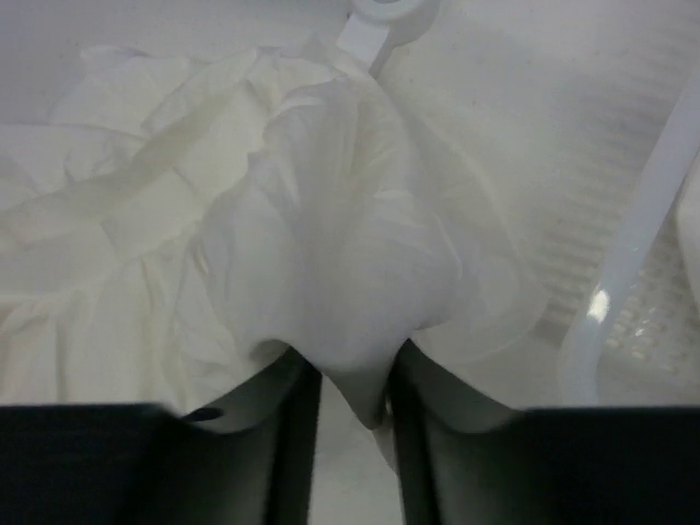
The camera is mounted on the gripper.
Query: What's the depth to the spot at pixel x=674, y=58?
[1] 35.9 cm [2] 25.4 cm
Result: [2] 25.4 cm
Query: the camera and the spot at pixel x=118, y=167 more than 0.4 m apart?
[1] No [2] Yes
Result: [1] No
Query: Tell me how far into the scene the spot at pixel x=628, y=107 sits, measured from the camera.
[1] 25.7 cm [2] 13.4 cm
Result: [1] 25.7 cm
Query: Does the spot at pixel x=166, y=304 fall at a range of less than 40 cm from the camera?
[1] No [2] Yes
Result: [2] Yes
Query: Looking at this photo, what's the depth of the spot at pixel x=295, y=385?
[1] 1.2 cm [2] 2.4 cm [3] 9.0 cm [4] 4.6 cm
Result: [3] 9.0 cm
